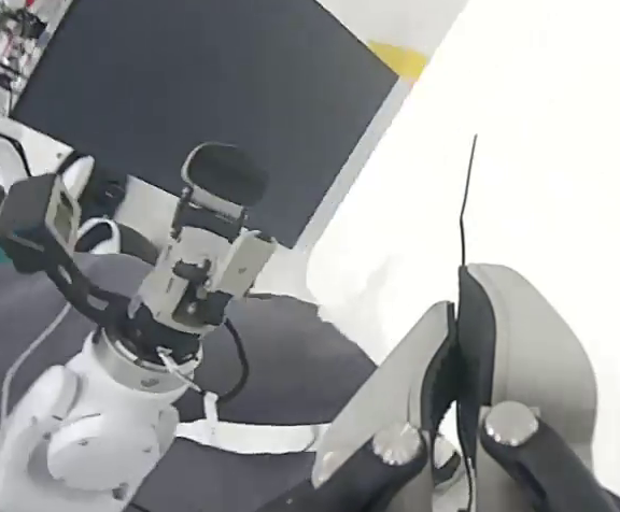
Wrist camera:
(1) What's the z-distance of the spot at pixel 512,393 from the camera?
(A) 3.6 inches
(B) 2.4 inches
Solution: A
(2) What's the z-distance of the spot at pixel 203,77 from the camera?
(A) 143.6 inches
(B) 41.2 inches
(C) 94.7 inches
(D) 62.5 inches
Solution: D
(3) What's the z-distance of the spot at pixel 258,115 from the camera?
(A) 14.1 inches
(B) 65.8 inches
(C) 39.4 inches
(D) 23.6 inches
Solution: B
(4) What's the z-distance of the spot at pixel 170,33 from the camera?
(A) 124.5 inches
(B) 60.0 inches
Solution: B
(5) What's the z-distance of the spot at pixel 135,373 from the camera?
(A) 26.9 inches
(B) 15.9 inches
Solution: B
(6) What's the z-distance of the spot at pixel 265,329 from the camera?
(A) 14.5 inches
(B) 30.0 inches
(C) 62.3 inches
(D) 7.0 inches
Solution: B
